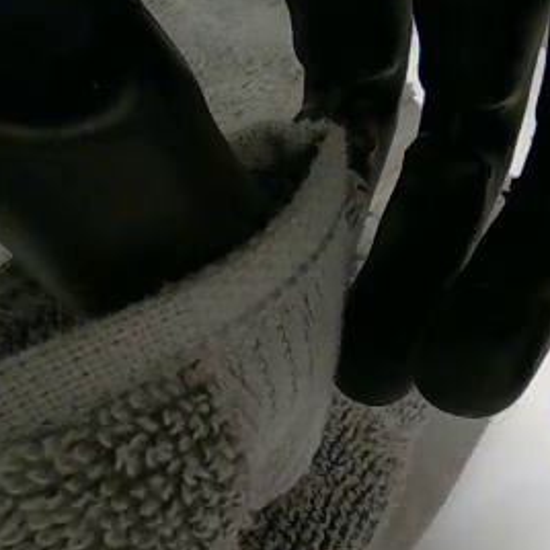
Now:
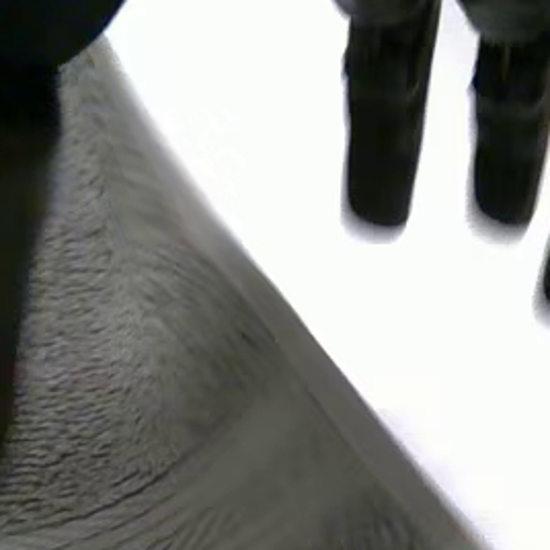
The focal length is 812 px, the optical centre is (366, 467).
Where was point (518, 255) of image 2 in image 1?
hidden
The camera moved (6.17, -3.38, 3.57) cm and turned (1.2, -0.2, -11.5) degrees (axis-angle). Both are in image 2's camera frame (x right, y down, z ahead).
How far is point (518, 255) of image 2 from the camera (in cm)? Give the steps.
Match in image 1: hidden, so can't triangulate
Depth ≈ 45.0 cm
